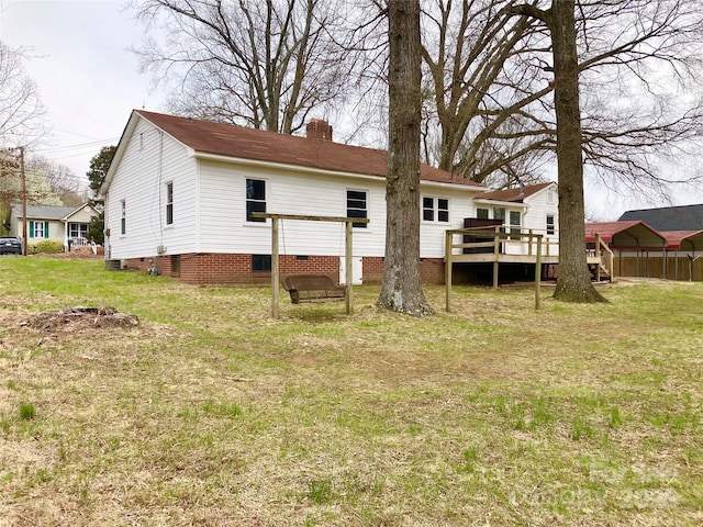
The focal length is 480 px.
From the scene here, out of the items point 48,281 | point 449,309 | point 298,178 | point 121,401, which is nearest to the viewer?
point 121,401

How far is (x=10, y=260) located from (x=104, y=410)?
20321mm

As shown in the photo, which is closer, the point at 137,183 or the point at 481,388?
the point at 481,388

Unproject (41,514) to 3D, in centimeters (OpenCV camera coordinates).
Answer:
(-152, 123, 235)

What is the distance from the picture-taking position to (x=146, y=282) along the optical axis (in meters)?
13.2

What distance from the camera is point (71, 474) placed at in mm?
2725

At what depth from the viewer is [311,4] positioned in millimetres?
24734

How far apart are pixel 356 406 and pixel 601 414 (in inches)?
79.1

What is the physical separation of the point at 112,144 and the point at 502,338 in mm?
31440

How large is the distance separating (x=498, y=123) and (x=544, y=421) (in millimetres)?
19058

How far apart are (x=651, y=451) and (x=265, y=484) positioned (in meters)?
2.57

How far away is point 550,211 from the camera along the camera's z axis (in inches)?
955

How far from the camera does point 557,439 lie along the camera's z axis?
3.42 metres

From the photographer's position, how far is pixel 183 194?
13789mm

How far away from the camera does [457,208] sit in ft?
62.6

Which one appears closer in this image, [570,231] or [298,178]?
[570,231]

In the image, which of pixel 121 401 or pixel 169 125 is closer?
pixel 121 401

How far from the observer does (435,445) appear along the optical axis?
10.8 ft

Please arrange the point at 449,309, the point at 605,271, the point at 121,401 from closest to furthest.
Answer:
the point at 121,401, the point at 449,309, the point at 605,271

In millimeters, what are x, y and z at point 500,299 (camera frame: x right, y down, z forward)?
(3949, 947, 12734)

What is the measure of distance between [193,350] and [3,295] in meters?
5.78

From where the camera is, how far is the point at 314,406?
4023mm

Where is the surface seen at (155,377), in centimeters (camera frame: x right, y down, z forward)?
(-188, 109, 461)
